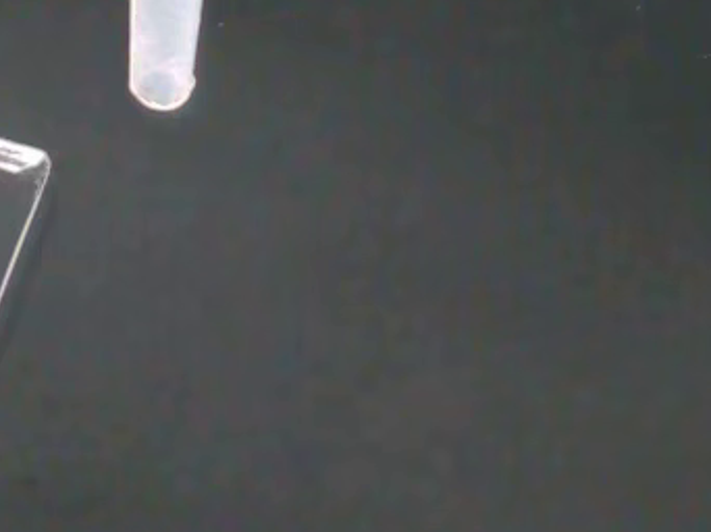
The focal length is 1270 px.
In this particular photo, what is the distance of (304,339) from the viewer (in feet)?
1.466

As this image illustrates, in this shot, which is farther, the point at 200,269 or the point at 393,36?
the point at 393,36

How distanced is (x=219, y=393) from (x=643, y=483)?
155 millimetres

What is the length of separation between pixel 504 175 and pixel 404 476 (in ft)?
0.487

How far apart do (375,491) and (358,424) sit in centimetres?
2.5

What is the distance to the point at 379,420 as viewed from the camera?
43.6cm

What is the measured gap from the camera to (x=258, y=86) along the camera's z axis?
1.669 ft

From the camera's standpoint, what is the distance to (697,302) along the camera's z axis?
50.7cm

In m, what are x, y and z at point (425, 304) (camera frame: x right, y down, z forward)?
(0.026, 0.014, 0.470)

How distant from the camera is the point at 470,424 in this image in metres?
0.445

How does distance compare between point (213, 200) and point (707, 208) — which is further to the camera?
point (707, 208)

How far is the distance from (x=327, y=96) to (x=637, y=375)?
165 millimetres

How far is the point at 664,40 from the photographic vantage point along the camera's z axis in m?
0.592

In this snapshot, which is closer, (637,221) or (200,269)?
(200,269)

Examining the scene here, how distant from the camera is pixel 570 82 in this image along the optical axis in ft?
1.836

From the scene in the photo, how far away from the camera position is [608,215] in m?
0.521

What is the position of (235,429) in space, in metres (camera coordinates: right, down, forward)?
(-0.040, 0.054, 0.420)
